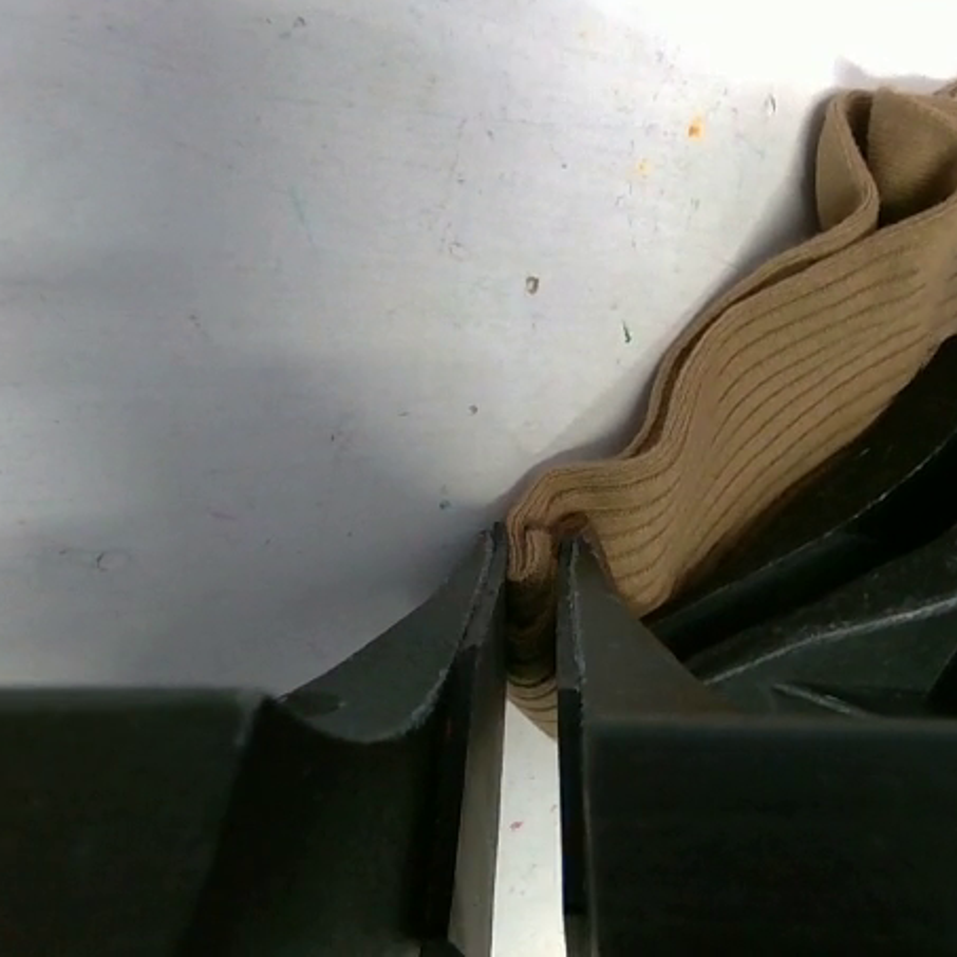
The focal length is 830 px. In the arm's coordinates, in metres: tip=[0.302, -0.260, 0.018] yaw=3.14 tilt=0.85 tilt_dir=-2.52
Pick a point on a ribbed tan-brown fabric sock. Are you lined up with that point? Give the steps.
Ribbed tan-brown fabric sock: pixel (915, 260)
Spot straight below the gripper: (538, 553)
Gap right in the picture ≈ 0.098 m
Gap up in the picture ≈ 0.041 m
Picture right, in the arm's axes = (cos(yaw), sin(yaw)) = (cos(3.14), sin(3.14)) = (-1.000, 0.002)
Picture up, in the arm's axes = (-sin(yaw), cos(yaw)) = (-0.002, -1.000)
Move = gap right × picture right + gap up × picture up = 0.098 × (-1.000, 0.002) + 0.041 × (-0.002, -1.000) = (-0.098, -0.041) m
Target = tip + move = (0.302, -0.260) + (-0.098, -0.041) = (0.204, -0.301) m
Distance to move = √((-0.098)² + (-0.041)²) = 0.106 m
Lined up (within 0.02 m)? 0.106 ≥ 0.02, so no
